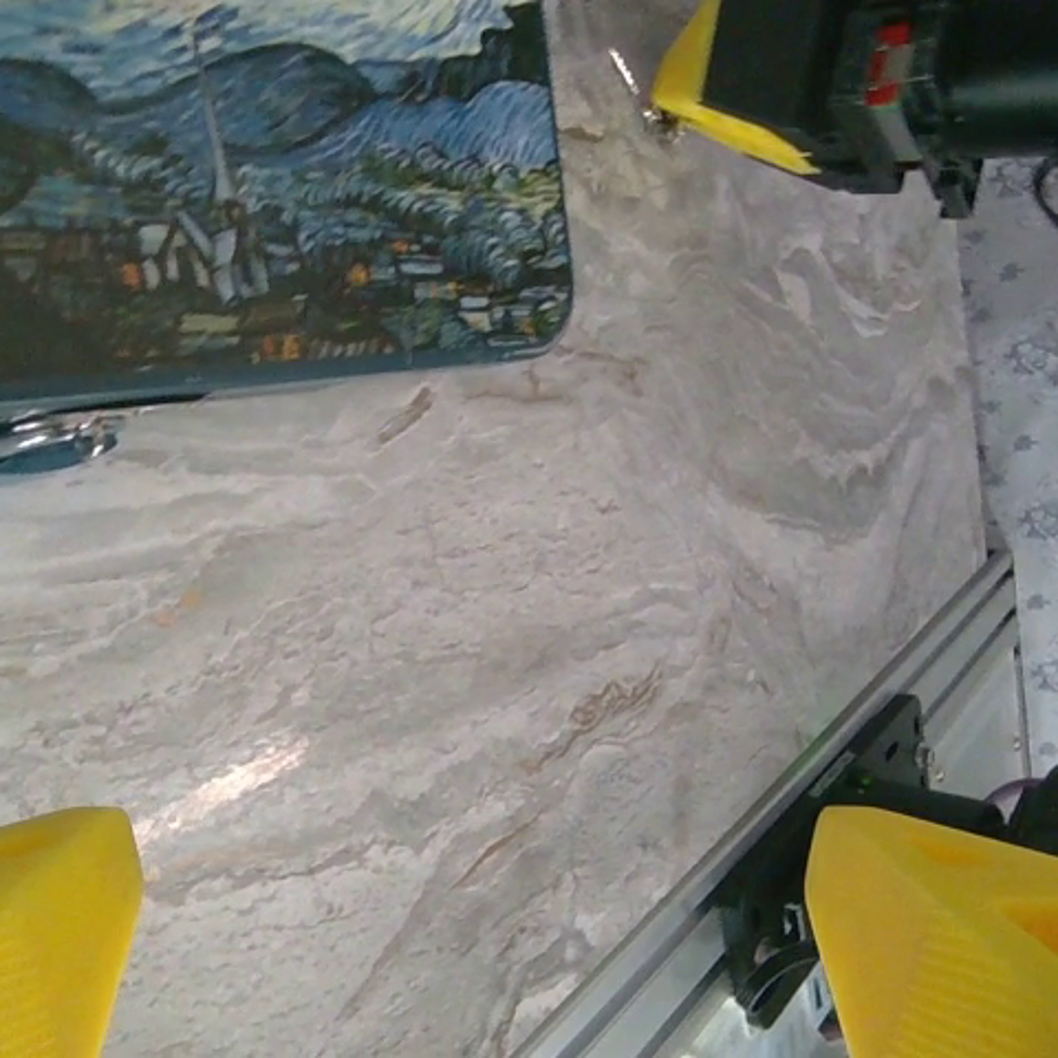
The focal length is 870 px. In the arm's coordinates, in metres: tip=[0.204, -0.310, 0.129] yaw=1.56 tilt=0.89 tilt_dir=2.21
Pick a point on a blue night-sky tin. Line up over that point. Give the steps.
Blue night-sky tin: at (188, 199)
Where the gripper would land: (79, 722)
Offset right in the picture ≈ -0.015 m (measured in the arm's xy plane; from this camera angle, the point appears right of the landing spot)
Offset up in the picture ≈ 0.079 m
Picture right, in the arm's axes = (cos(yaw), sin(yaw)) = (cos(1.56), sin(1.56)) = (0.011, 1.000)
Picture up, in the arm's axes = (-sin(yaw), cos(yaw)) = (-1.000, 0.011)
Move = offset right × picture right + offset up × picture up = -0.015 × (0.011, 1.000) + 0.079 × (-1.000, 0.011) = (-0.079, -0.014) m
Target = tip + move = (0.204, -0.310) + (-0.079, -0.014) = (0.125, -0.324) m
Length of the move = √((-0.079)² + (-0.014)²) = 0.080 m
Lined up already (within 0.02 m)? 0.080 ≥ 0.02, so no
